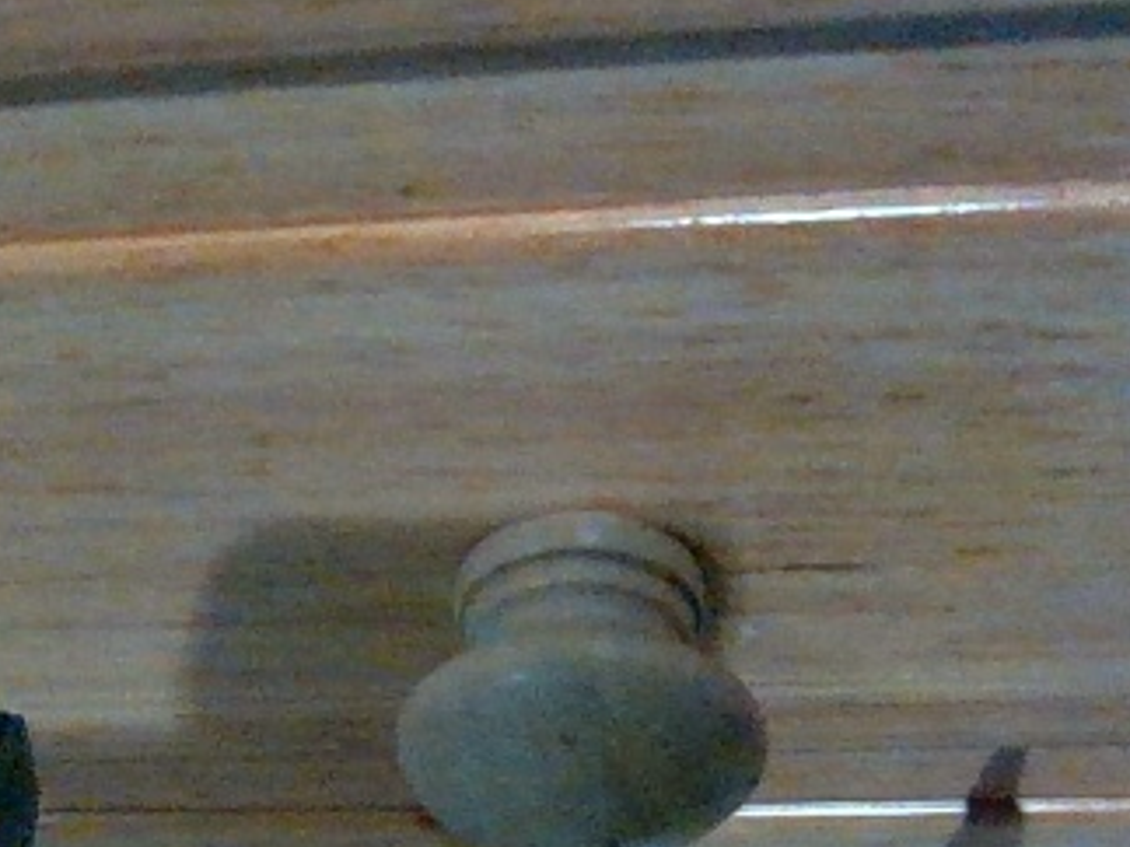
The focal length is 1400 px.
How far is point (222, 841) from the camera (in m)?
0.137
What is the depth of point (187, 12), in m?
0.070
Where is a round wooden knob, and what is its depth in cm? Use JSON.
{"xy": [582, 733], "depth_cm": 8.6}
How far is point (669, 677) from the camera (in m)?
0.085
